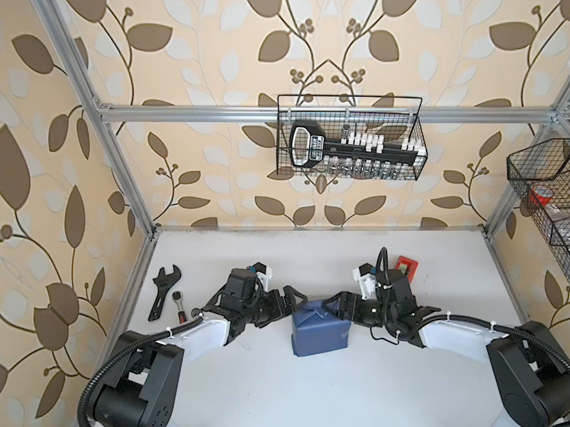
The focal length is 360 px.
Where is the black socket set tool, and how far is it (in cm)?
(351, 154), 86.9 cm
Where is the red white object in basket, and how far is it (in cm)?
(540, 193), 89.7 cm
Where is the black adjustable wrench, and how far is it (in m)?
(164, 280), 1.080 m
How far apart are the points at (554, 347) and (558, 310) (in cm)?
56.3
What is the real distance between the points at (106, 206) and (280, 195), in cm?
51.4
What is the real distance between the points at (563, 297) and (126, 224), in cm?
128.4
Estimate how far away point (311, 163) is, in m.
0.899
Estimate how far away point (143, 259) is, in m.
1.212
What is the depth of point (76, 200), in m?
0.883
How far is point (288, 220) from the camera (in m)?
1.243
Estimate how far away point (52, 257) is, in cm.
79.5
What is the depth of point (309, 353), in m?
0.941
